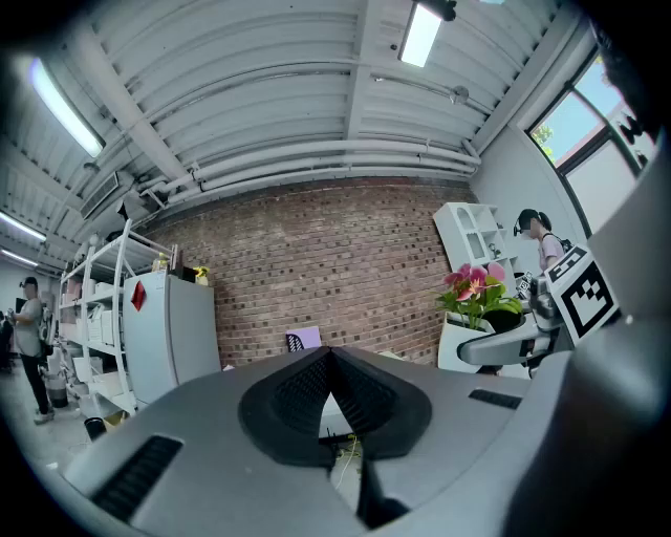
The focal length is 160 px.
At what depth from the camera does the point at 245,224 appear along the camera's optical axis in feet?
4.739

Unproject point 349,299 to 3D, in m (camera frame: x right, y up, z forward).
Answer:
(0.126, -0.272, 1.344)

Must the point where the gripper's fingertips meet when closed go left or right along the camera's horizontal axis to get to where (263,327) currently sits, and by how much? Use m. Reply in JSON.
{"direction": "left", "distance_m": 0.603}

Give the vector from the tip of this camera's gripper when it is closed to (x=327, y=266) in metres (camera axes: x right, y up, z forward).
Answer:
(-0.073, 0.062, 1.293)

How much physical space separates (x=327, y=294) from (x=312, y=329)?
1.065 feet

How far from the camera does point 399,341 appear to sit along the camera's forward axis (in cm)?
128.2

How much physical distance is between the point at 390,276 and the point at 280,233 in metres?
1.121

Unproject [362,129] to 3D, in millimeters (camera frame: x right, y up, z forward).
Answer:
(314, 1598, 1468)

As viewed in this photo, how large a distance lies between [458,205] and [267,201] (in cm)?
204.7

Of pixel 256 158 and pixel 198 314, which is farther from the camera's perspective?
pixel 256 158

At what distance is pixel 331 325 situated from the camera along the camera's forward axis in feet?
4.171

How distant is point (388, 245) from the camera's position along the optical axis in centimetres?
152.1

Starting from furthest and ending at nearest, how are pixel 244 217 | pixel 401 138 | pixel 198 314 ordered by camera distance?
pixel 401 138
pixel 244 217
pixel 198 314

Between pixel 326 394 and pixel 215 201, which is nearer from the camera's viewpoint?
pixel 326 394

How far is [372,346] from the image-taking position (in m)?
1.251

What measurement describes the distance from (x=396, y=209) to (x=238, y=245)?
5.617 ft

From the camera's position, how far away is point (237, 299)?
1.250 m

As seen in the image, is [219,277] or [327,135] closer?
[219,277]

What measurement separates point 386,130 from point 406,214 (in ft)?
3.530

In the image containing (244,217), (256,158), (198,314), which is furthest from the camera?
(244,217)

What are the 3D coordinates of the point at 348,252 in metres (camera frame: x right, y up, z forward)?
(0.127, 0.146, 1.460)

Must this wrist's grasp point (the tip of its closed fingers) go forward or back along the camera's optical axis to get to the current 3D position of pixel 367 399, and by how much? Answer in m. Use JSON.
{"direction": "back", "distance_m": 0.042}

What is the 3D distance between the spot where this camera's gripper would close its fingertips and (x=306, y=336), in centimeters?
115.5

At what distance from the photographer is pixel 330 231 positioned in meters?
1.503

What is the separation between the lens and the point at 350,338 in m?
1.255

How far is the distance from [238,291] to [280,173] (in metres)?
1.220

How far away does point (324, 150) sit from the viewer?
127.7 cm
